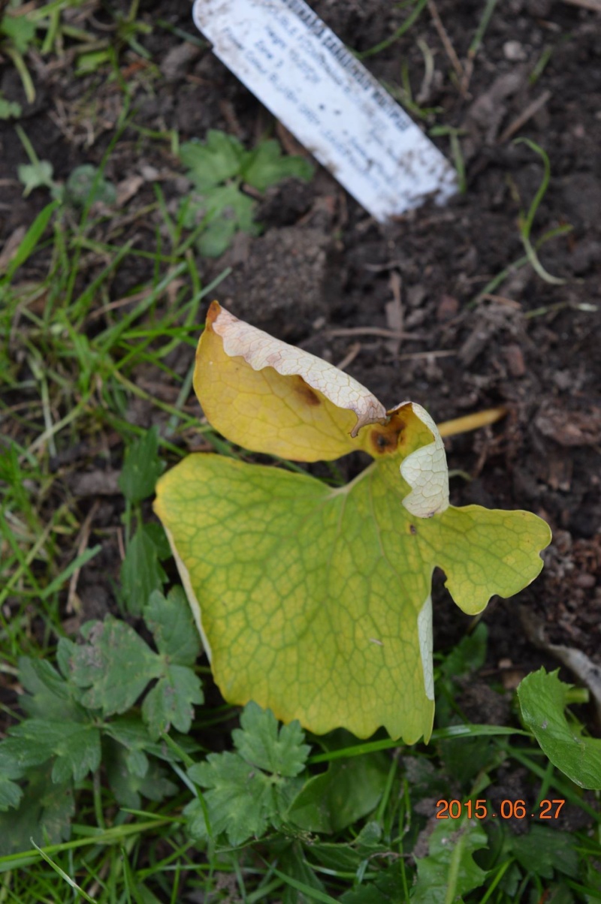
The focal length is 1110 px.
Q: Compared with the spot at pixel [244, 747], is the spot at pixel [476, 282] farther from the camera?
A: yes
Q: How much distance separates the camera from the spot at pixel [366, 510]?
A: 28.7 centimetres
Q: How far apart are the lobed green leaf of weed at [140, 664] and the spot at pixel [244, 747] in real space, point to point?
A: 3.6 centimetres
Q: Estimate the camera's range to the lobed green leaf of weed at [140, 664].
A: 29.0 centimetres
Q: camera to the spot at pixel [287, 771] distance pls
A: 27.5 centimetres
